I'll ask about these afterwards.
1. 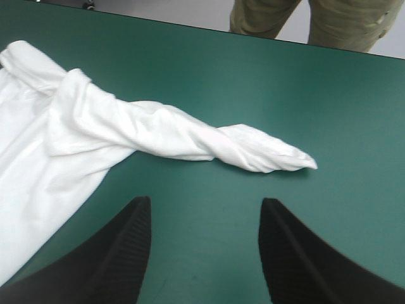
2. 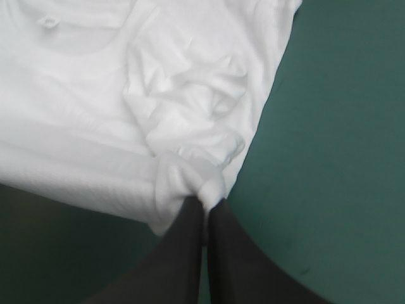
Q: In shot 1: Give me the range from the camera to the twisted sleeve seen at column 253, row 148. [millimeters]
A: 426 mm
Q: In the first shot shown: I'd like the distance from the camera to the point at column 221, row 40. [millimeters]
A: 545 mm
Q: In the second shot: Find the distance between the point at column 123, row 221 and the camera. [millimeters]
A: 254 mm
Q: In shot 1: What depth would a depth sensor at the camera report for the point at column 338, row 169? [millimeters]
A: 428 mm
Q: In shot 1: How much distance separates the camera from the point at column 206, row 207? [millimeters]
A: 423 mm
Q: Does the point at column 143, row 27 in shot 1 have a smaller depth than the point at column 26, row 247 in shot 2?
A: No
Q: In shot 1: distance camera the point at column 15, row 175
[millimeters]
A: 466 mm
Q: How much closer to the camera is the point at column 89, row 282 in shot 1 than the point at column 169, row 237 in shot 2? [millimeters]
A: 22 mm
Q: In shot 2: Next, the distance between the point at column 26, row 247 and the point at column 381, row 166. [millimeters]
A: 294 mm
